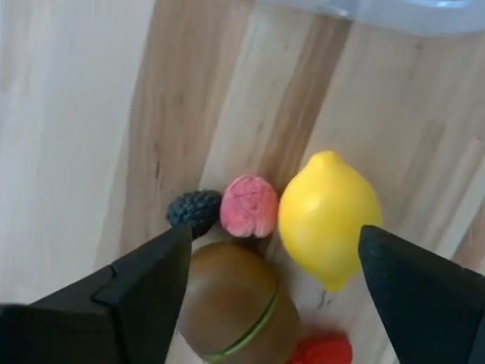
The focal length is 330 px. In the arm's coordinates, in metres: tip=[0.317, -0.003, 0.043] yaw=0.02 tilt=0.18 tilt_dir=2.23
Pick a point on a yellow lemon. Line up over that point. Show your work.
Yellow lemon: pixel (327, 219)
Where the gripper would land: (285, 213)
Gap right in the picture ≈ 0.017 m
Gap up in the picture ≈ 0.002 m
Picture right, in the arm's axes = (cos(yaw), sin(yaw)) = (cos(0.02), sin(0.02)) = (1.000, 0.020)
Picture up, in the arm's axes = (-sin(yaw), cos(yaw)) = (-0.020, 1.000)
Move = gap right × picture right + gap up × picture up = 0.017 × (1.000, 0.020) + 0.002 × (-0.020, 1.000) = (0.017, 0.002) m
Target = tip + move = (0.317, -0.003) + (0.017, 0.002) = (0.334, -0.001) m
Length of the move = √(0.017² + 0.002²) = 0.017 m
Lined up before moving (within 0.02 m)? 0.017 < 0.02, so yes
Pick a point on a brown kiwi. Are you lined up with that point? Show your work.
Brown kiwi: pixel (234, 302)
Where the gripper would land: (285, 213)
Gap right in the picture ≈ -0.020 m
Gap up in the picture ≈ -0.036 m
Picture right, in the arm's axes = (cos(yaw), sin(yaw)) = (cos(0.02), sin(0.02)) = (1.000, 0.020)
Picture up, in the arm's axes = (-sin(yaw), cos(yaw)) = (-0.020, 1.000)
Move = gap right × picture right + gap up × picture up = -0.020 × (1.000, 0.020) + (-0.036) × (-0.020, 1.000) = (-0.019, -0.036) m
Target = tip + move = (0.317, -0.003) + (-0.019, -0.036) = (0.298, -0.039) m
Length of the move = √((-0.019)² + (-0.036)²) = 0.041 m
Lined up (within 0.02 m)? 0.041 ≥ 0.02, so no
